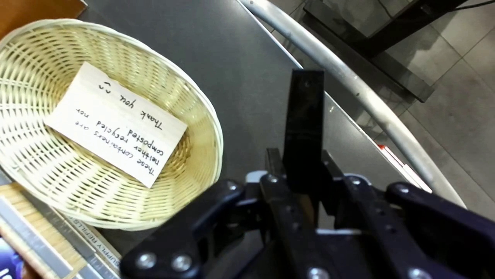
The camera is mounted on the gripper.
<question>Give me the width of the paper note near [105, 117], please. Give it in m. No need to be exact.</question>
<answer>Maybe 0.07 m.</answer>
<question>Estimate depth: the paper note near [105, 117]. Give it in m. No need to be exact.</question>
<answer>0.30 m.</answer>
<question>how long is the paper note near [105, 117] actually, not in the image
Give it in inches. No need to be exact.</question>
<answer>Best guess, 5 in.</answer>
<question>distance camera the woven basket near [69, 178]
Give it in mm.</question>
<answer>About 276 mm from the camera.</answer>
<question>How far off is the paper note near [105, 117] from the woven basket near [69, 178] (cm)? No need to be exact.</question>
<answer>Roughly 7 cm in a straight line.</answer>
